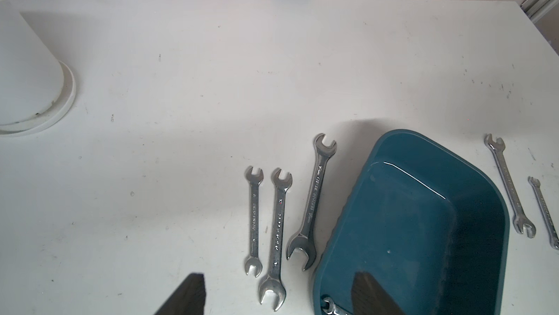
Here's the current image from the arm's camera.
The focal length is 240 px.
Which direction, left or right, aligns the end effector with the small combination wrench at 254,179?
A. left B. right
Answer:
A. left
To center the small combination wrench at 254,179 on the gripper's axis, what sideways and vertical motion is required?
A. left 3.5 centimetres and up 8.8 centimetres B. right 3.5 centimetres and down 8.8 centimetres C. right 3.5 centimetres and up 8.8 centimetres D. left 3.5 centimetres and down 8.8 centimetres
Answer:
D. left 3.5 centimetres and down 8.8 centimetres
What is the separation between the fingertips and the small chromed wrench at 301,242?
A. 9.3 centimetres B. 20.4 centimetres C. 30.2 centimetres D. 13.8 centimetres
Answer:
B. 20.4 centimetres
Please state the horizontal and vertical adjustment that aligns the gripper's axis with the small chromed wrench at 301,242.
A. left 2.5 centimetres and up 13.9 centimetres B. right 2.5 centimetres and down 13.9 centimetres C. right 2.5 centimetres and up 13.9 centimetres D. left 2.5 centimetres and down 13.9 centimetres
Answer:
B. right 2.5 centimetres and down 13.9 centimetres
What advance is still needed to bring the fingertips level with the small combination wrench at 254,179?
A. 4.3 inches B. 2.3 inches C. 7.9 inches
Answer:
C. 7.9 inches
